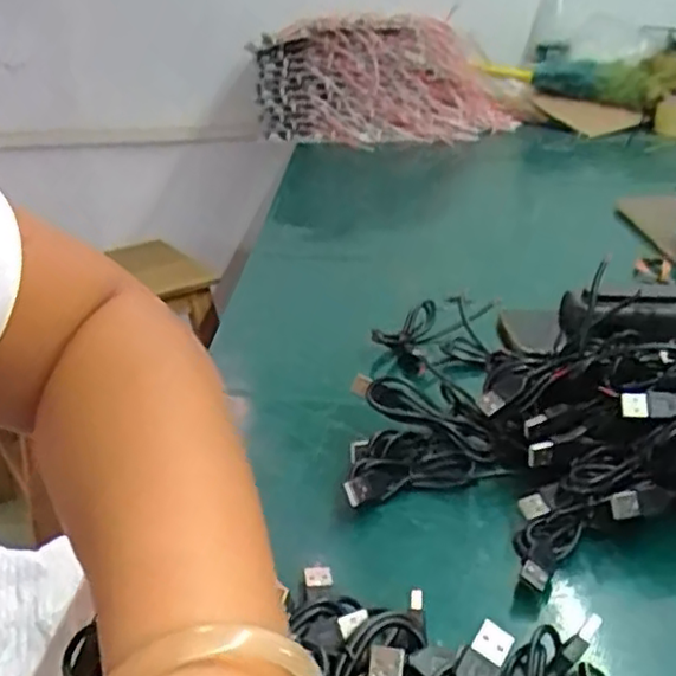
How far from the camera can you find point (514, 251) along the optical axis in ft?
3.98

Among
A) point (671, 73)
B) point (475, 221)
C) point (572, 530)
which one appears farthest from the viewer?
point (671, 73)

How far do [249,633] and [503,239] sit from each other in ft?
3.57

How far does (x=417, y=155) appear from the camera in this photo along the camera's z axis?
123.8cm

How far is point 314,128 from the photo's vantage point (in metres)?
1.27

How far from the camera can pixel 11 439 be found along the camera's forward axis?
1359 millimetres

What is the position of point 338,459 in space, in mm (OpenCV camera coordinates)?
(0, 72, 456)

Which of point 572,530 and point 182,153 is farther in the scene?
point 182,153

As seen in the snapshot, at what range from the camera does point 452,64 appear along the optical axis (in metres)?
1.25

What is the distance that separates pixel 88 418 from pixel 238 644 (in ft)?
0.33

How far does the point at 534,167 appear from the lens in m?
1.31

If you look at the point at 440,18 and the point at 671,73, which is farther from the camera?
the point at 671,73

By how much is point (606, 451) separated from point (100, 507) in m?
0.29

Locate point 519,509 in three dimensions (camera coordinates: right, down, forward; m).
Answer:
(0.095, 0.090, 0.408)

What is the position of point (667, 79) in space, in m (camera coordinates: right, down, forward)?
(0.588, -0.461, 1.413)

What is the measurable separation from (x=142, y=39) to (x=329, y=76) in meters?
0.40

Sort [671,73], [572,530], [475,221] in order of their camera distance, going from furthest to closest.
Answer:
[671,73]
[475,221]
[572,530]

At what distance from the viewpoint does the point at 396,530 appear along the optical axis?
1.332 ft

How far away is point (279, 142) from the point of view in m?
1.29

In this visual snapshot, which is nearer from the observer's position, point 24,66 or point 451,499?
point 451,499

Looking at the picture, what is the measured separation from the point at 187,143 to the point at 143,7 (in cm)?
25.9

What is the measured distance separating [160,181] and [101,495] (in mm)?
1296

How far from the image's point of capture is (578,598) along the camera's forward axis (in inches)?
15.40
